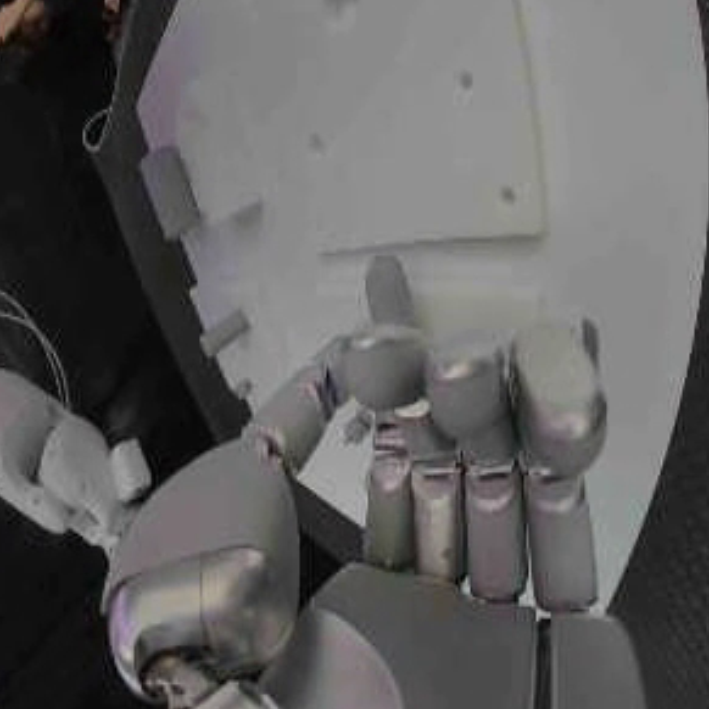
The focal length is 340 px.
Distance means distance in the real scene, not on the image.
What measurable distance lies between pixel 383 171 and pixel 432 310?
1.87 inches

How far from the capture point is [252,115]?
0.16 m

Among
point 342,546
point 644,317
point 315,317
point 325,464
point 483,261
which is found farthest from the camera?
point 342,546

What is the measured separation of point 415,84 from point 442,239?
0.05m

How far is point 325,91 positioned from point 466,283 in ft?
0.27

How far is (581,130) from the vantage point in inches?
2.85

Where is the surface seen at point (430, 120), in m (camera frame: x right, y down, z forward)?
(0.024, -0.060, 0.095)

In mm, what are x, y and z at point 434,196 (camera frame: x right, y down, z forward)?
(27, -44, 107)

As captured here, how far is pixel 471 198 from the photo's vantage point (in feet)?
0.32

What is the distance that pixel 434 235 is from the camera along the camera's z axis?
114 millimetres

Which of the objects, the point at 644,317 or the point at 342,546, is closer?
the point at 644,317

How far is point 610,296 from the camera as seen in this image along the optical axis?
0.09 m

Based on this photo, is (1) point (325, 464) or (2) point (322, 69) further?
(1) point (325, 464)

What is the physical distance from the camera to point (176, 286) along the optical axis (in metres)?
0.41

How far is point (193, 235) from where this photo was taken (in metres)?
0.28

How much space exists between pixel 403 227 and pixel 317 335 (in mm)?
96

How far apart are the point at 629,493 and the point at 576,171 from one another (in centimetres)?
10.7

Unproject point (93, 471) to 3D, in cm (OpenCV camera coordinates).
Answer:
(-29.3, 10.0, 29.4)

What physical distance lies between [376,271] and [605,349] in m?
0.09

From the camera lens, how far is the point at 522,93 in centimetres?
7.4

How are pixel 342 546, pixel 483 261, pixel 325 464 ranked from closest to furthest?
pixel 483 261 → pixel 325 464 → pixel 342 546

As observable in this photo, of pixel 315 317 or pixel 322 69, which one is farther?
pixel 315 317

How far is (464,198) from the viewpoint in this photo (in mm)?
100
